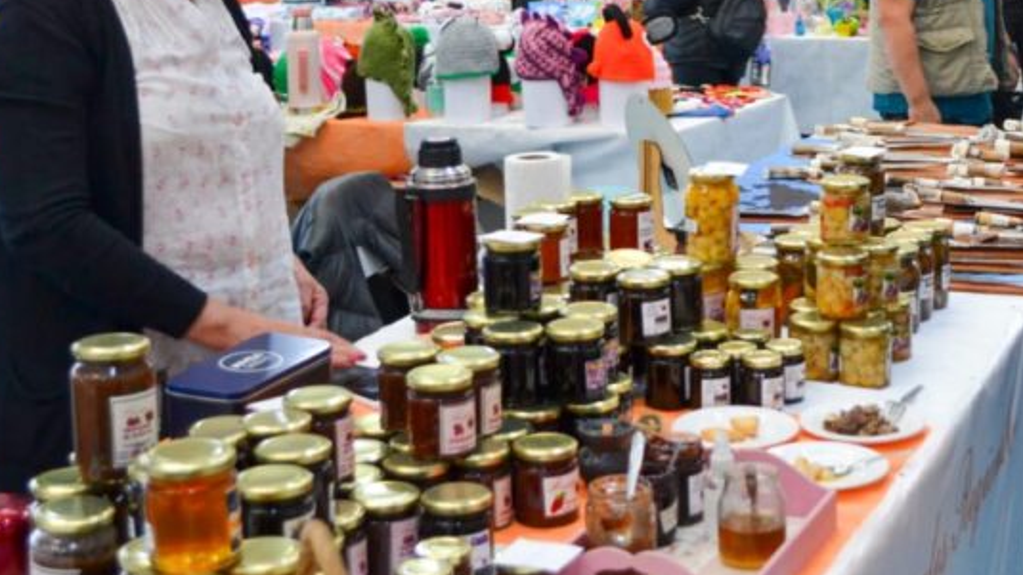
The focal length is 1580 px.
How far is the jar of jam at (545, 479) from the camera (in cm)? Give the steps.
Edges: (545, 431), (545, 527)
True span ≈ 9.8 cm
Span in the image = 527 - 431 = 96 px
Distance from the camera = focal length × true span / span in the image = 1580 × 9.8 / 96 = 161.3 cm
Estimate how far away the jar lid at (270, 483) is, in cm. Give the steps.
Edges: (236, 484), (313, 481)
True span ≈ 6.4 cm
Span in the image = √((313 - 236)² + (484 - 481)²) = 77 px
Distance from the camera = focal length × true span / span in the image = 1580 × 6.4 / 77 = 131.3 cm
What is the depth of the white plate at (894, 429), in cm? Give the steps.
Edges: (800, 421), (926, 421)
True span ≈ 16.2 cm
Span in the image = 926 - 800 = 126 px
Distance from the camera = focal length × true span / span in the image = 1580 × 16.2 / 126 = 203.1 cm
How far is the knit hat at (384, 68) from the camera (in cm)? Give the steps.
Edges: (379, 9), (402, 117)
True span ≈ 33.5 cm
Span in the image = √((402 - 379)² + (117 - 9)²) = 110 px
Distance from the camera = focal length × true span / span in the image = 1580 × 33.5 / 110 = 481.2 cm
